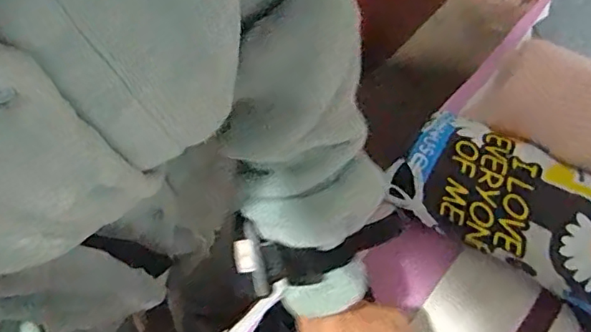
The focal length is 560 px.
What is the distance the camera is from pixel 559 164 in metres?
0.563

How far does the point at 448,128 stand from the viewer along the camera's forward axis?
589 mm

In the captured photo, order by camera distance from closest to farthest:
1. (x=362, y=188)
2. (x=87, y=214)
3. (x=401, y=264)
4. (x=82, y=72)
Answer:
1. (x=82, y=72)
2. (x=87, y=214)
3. (x=362, y=188)
4. (x=401, y=264)

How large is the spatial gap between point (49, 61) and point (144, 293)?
0.384 m

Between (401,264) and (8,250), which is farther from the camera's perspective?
(401,264)

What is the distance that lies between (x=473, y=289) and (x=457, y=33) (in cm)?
125.9

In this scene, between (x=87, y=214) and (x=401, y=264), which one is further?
(x=401, y=264)

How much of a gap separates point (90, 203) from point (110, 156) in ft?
0.149

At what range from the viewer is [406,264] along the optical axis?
1.926 feet

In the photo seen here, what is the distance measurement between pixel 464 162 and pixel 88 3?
44.7 cm

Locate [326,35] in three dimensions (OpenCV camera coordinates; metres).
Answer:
(0.016, -0.071, 0.293)

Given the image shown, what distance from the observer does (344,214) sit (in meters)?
0.400

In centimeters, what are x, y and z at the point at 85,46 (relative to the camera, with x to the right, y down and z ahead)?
(-7.9, -4.5, 20.3)

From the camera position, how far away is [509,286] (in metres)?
0.578

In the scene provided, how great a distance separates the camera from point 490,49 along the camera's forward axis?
164.6cm

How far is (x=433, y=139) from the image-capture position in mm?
578

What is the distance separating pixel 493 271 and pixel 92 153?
1.524ft

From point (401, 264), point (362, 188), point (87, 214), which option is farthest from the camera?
point (401, 264)

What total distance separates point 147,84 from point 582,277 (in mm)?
443

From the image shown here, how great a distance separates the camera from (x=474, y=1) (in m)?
1.598

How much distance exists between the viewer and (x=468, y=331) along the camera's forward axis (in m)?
0.569

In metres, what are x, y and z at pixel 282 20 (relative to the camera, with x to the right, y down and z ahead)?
(-0.007, -0.079, 0.294)
